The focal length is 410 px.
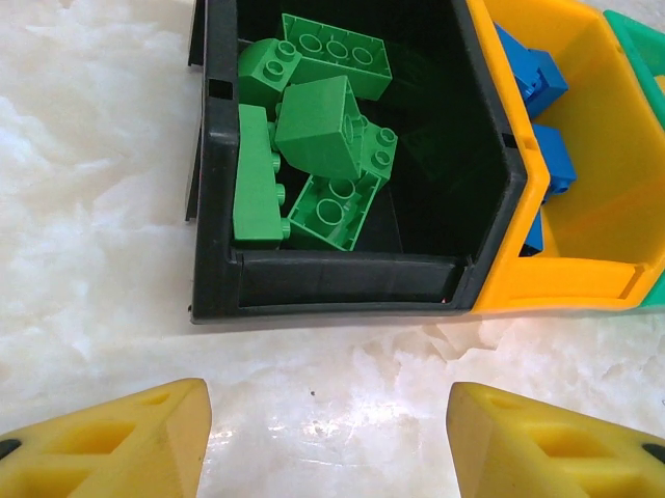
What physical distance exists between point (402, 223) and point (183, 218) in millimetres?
111

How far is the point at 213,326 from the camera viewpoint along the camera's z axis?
0.169m

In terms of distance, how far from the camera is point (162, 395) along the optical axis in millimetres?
82

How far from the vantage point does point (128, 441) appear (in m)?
0.064

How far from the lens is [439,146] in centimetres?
19.4

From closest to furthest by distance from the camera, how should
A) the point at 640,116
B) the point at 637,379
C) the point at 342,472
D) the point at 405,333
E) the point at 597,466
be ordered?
1. the point at 597,466
2. the point at 342,472
3. the point at 405,333
4. the point at 640,116
5. the point at 637,379

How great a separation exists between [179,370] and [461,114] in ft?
0.525

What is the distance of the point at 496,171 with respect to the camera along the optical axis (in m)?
0.160

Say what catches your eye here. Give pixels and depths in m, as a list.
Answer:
- black bin (343, 278): 0.154 m

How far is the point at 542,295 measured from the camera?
0.650 feet

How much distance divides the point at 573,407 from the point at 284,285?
0.610 ft

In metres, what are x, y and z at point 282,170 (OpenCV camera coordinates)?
(-0.020, -0.038, 0.192)

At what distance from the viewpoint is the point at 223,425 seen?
0.512 feet

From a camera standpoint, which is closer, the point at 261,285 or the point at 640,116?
the point at 261,285

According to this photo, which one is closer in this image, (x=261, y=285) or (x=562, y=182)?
(x=261, y=285)

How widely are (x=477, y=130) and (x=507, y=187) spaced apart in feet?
0.101

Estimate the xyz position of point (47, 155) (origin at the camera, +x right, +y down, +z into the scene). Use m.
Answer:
(-0.117, -0.041, 0.171)

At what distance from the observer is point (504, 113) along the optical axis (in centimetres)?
16.7
